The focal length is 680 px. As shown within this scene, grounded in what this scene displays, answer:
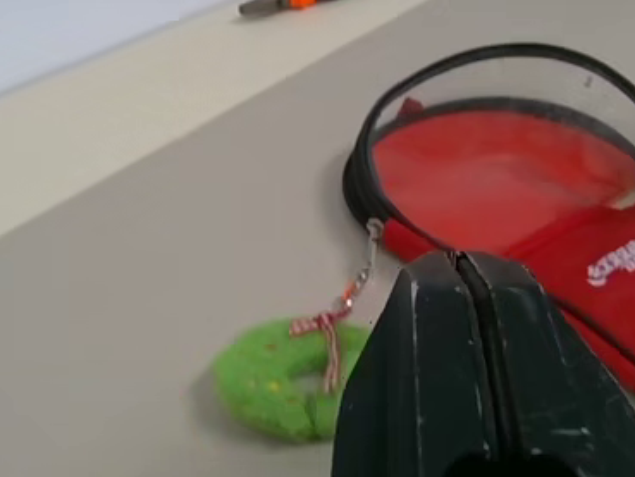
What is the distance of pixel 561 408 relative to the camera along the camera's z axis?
0.201 feet

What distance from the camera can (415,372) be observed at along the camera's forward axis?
0.215ft

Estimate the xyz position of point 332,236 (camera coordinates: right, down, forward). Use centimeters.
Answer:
(0.9, -0.1, 36.4)

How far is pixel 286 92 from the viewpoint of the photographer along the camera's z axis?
0.526m

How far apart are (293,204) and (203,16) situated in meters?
0.391

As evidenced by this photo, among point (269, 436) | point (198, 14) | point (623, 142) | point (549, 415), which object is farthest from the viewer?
point (198, 14)

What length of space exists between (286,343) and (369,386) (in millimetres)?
218

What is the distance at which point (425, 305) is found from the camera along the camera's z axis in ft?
0.241

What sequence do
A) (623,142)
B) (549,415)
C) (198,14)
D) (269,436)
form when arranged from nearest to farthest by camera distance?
(549,415)
(269,436)
(623,142)
(198,14)

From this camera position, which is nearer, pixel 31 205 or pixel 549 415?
pixel 549 415

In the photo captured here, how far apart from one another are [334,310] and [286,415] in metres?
0.062

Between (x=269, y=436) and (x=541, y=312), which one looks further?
(x=269, y=436)

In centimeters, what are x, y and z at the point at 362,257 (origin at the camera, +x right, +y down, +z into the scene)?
(2.3, 1.0, 34.6)

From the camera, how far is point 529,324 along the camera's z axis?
0.227ft

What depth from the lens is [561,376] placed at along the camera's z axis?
0.064 meters

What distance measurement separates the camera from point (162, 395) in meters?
0.291

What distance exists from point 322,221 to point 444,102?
11.6cm

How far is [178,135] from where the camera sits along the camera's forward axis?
48.8 cm

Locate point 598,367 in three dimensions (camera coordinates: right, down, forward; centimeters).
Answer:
(2.9, 1.3, 6.7)

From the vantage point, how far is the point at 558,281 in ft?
0.979

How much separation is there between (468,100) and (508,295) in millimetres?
366

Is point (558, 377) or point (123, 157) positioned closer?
point (558, 377)

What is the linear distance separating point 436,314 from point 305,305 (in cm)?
25.0
